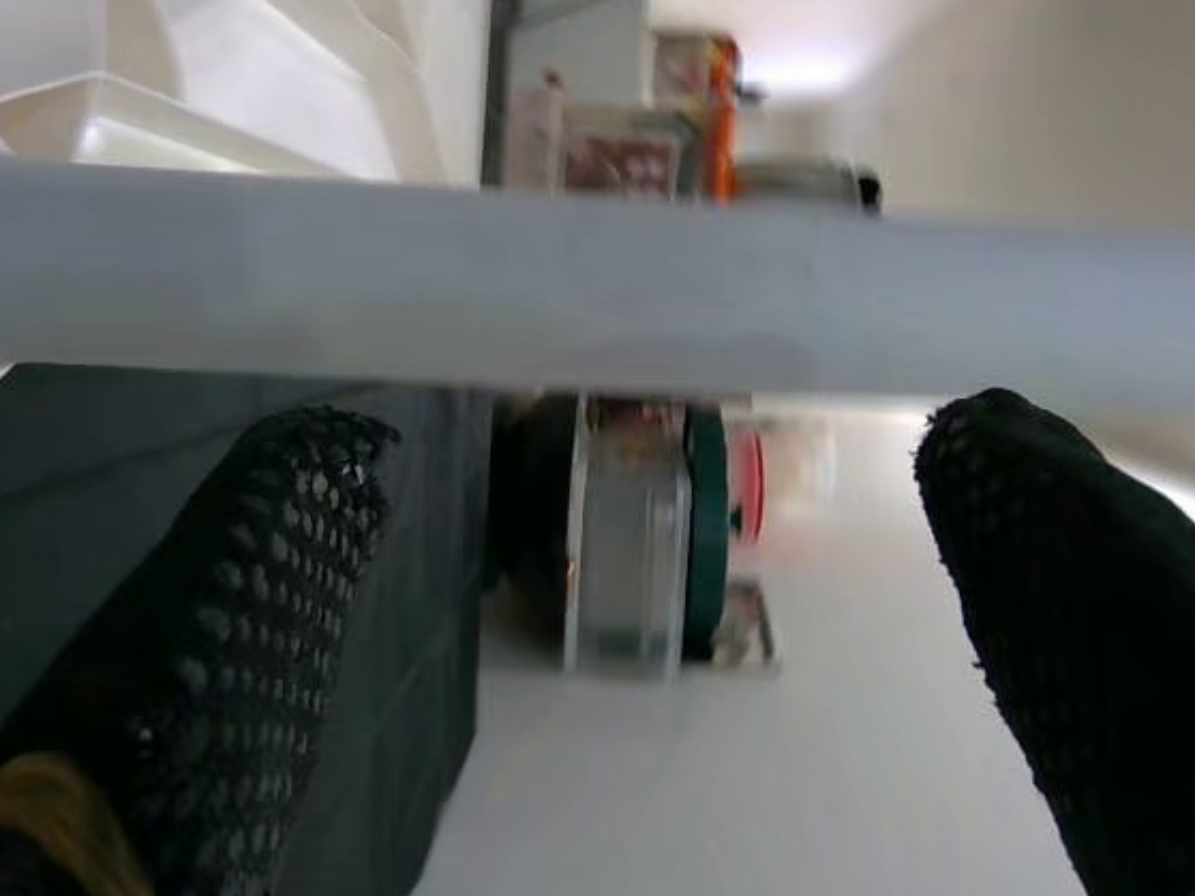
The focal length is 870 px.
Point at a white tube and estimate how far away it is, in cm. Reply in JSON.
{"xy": [277, 284], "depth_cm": 11.2}
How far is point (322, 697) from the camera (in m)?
0.080
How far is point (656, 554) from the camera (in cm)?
110.9
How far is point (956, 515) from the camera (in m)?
0.091
